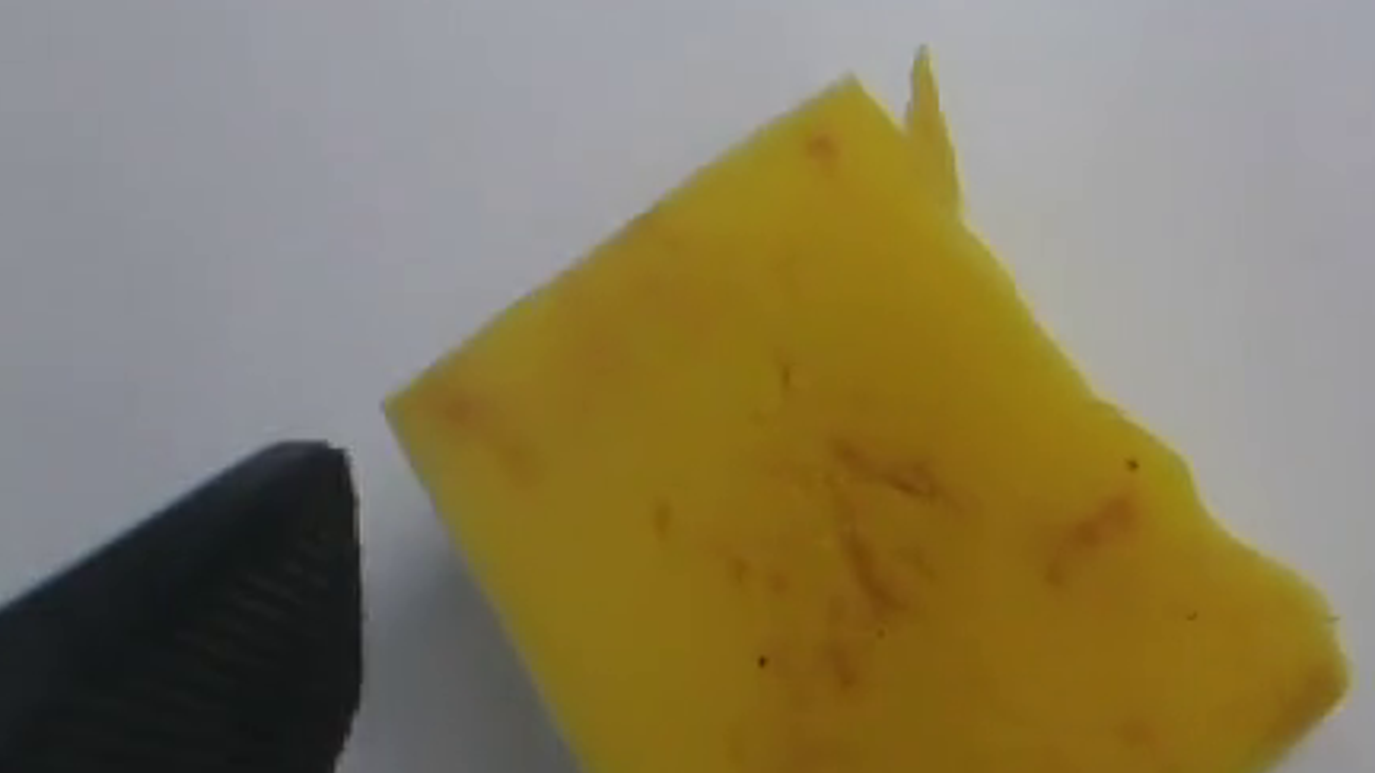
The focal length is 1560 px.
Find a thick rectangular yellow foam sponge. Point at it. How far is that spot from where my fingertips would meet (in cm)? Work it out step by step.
Where the fingertips would meet: at (903, 611), depth ≈ 12.0 cm
Thick rectangular yellow foam sponge: at (899, 644), depth ≈ 22.3 cm
Ahead = object depth − fingertip depth = 22.3 − 12.0 = 10.3 cm
Right of the fingertips ≈ 0.1 cm
Down from the fingertips ≈ 3.2 cm
Distance = √(ahead² + right² + down²) = √(10.3² + 0.1² + 3.2²) = 10.8 cm
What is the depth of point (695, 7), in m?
0.344
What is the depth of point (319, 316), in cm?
33.7
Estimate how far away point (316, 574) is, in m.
0.105
